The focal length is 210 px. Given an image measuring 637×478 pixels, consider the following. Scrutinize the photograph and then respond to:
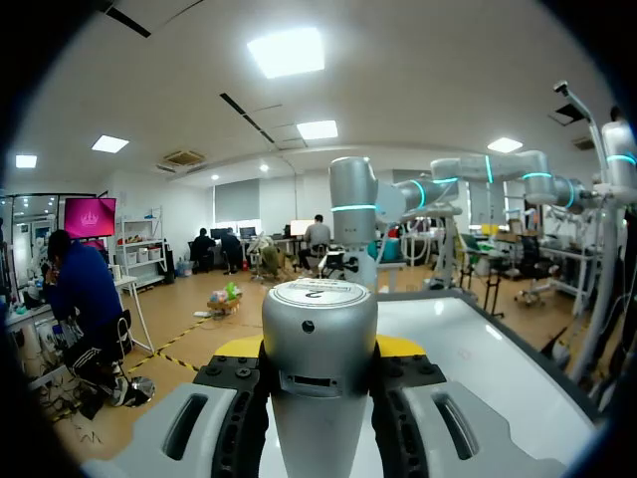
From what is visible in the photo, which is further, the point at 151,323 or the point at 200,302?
the point at 200,302

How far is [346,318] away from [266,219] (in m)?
5.476

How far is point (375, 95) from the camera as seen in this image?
80.60 inches

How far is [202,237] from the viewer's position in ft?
15.882

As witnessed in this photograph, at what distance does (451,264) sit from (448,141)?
2657 mm

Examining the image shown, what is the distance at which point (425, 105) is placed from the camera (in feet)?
6.949

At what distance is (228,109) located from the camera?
2063mm

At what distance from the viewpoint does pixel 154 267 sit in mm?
3603

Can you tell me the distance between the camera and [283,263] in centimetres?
386.8

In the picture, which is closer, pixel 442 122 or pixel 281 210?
pixel 442 122

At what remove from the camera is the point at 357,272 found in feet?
1.467

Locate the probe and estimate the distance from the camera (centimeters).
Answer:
(319,329), 7.1 centimeters

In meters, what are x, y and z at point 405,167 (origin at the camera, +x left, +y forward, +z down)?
(-2.065, 4.779, -1.985)

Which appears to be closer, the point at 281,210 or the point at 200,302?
the point at 200,302

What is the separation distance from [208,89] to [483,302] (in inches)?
165.52

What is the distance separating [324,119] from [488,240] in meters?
4.146

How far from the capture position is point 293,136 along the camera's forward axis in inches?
130.42

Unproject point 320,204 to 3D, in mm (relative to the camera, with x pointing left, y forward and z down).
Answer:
(66, 5094, -1023)
